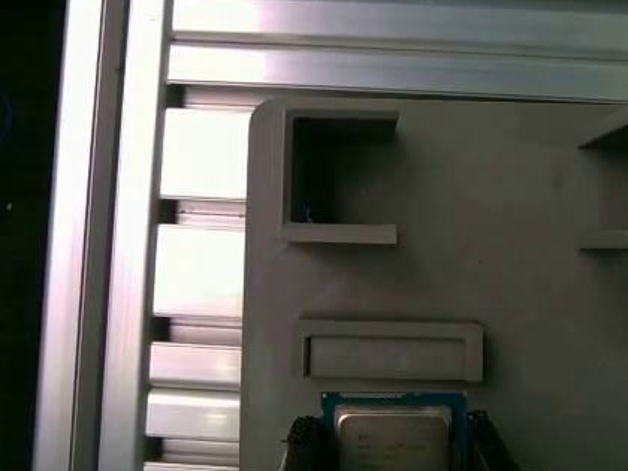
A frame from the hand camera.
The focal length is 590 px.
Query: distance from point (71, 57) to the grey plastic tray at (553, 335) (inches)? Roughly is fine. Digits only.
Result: 7
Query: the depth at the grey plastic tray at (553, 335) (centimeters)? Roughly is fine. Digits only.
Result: 19
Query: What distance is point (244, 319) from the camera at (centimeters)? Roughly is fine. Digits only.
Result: 20
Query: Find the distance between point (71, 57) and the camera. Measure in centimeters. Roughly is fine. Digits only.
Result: 21
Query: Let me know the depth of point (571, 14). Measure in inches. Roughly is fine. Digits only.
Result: 8
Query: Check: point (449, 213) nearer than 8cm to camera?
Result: nope
